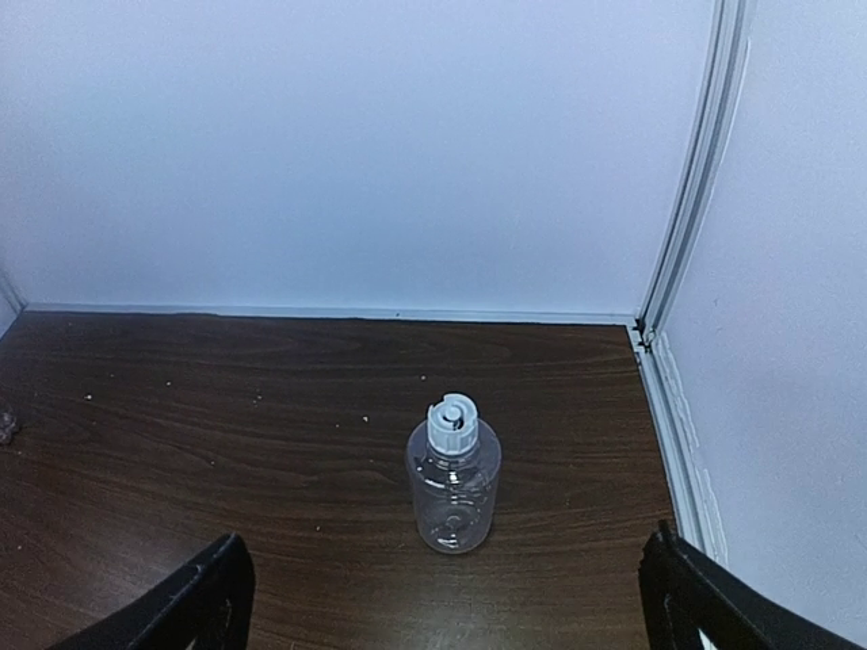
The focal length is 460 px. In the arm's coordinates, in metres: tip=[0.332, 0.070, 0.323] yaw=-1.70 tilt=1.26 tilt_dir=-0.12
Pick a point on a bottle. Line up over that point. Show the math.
Bottle: pixel (453, 450)
Going straight down, the gripper lands: below the picture
Offset right in the picture ≈ 0.001 m
Offset up in the picture ≈ 0.126 m
Picture right, in the arm's axes = (cos(yaw), sin(yaw)) = (cos(-1.70), sin(-1.70)) = (-0.129, -0.992)
Picture up, in the arm's axes = (-sin(yaw), cos(yaw)) = (0.992, -0.129)
Move = offset right × picture right + offset up × picture up = 0.001 × (-0.129, -0.992) + 0.126 × (0.992, -0.129) = (0.125, -0.017) m
New position = tip + move = (0.332, 0.070) + (0.125, -0.017) = (0.457, 0.053) m
Length of the move = √(0.125² + (-0.017)²) = 0.126 m
Lined up before moving (within 0.02 m)? 0.126 ≥ 0.02, so no
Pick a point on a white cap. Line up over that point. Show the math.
White cap: pixel (453, 419)
Going straight down, the gripper lands: below the picture
Offset right in the picture ≈ 0.001 m
Offset up in the picture ≈ 0.136 m
Picture right, in the arm's axes = (cos(yaw), sin(yaw)) = (cos(-1.70), sin(-1.70)) = (-0.129, -0.992)
Picture up, in the arm's axes = (-sin(yaw), cos(yaw)) = (0.992, -0.129)
Move = offset right × picture right + offset up × picture up = 0.001 × (-0.129, -0.992) + 0.136 × (0.992, -0.129) = (0.135, -0.019) m
New position = tip + move = (0.332, 0.070) + (0.135, -0.019) = (0.467, 0.051) m
Length of the move = √(0.135² + (-0.019)²) = 0.136 m
Lined up before moving (within 0.02 m)? 0.136 ≥ 0.02, so no
